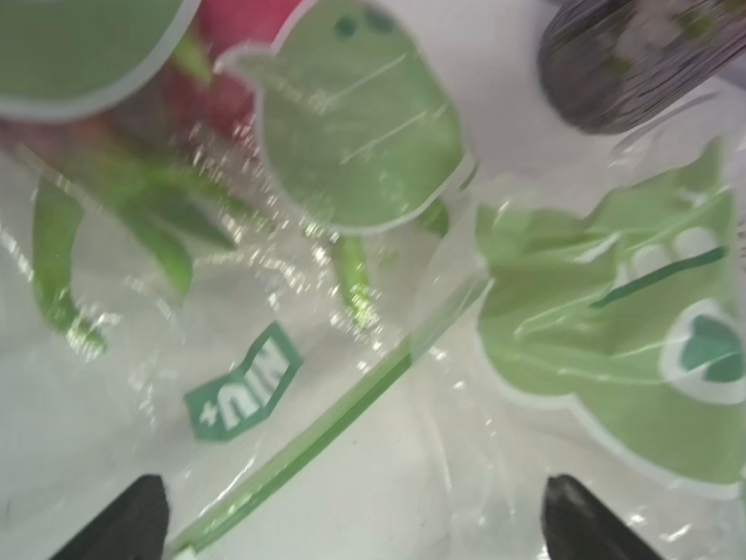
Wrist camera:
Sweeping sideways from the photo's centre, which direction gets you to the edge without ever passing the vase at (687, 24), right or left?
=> Left.
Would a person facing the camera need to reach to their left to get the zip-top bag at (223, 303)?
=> No.
